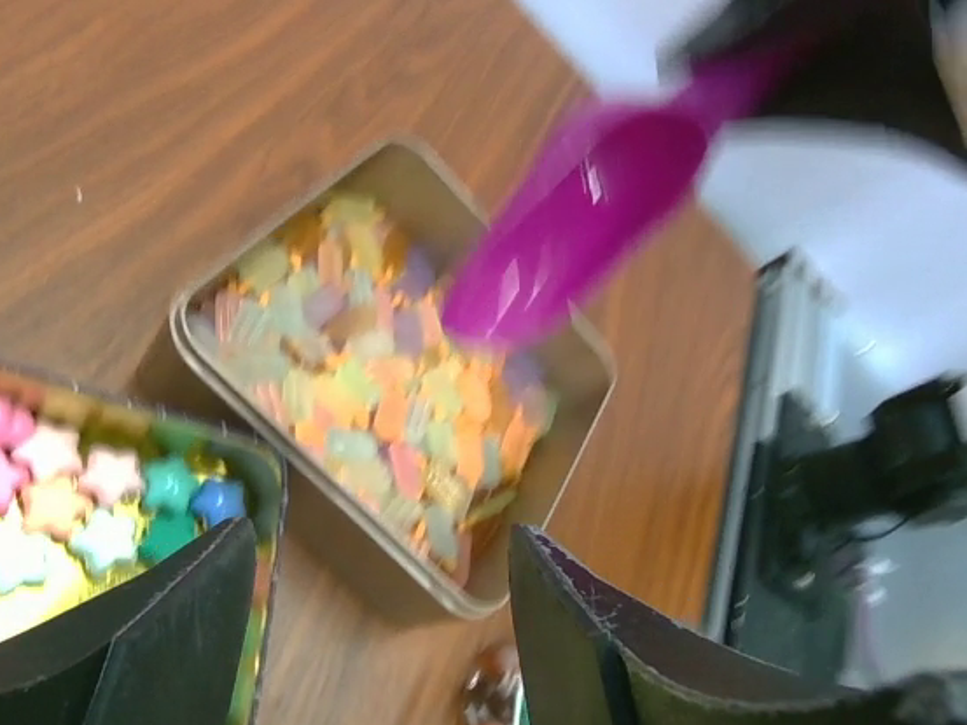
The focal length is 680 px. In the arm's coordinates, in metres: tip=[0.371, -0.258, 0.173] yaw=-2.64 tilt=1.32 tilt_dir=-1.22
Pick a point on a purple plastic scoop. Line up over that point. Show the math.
Purple plastic scoop: at (619, 165)
Going straight down, the gripper lands at: (190, 630)
Error right in the image ≈ 0.084 m
Error up in the image ≈ 0.142 m
Image right, in the arm's axes = (cos(yaw), sin(yaw)) = (cos(-2.64), sin(-2.64)) = (-0.877, -0.481)
Image up, in the arm's axes = (-sin(yaw), cos(yaw)) = (0.481, -0.877)
Move = error right × image right + error up × image up = 0.084 × (-0.877, -0.481) + 0.142 × (0.481, -0.877) = (-0.005, -0.165) m
New position = tip + move = (0.371, -0.258) + (-0.005, -0.165) = (0.366, -0.423) m
Length of the move = √((-0.005)² + (-0.165)²) = 0.165 m
Already lined up (within 0.02 m)? 0.165 ≥ 0.02, so no
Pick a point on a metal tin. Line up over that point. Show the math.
Metal tin: at (401, 173)
Going straight down, the gripper lands at: (190, 630)
Error right in the image ≈ 0.069 m
Error up in the image ≈ 0.240 m
Image right, in the arm's axes = (cos(yaw), sin(yaw)) = (cos(-2.64), sin(-2.64)) = (-0.877, -0.481)
Image up, in the arm's axes = (-sin(yaw), cos(yaw)) = (0.481, -0.877)
Move = error right × image right + error up × image up = 0.069 × (-0.877, -0.481) + 0.240 × (0.481, -0.877) = (0.055, -0.244) m
New position = tip + move = (0.371, -0.258) + (0.055, -0.244) = (0.426, -0.502) m
Length of the move = √(0.055² + (-0.244)²) = 0.250 m
Already lined up (within 0.02 m)? 0.250 ≥ 0.02, so no
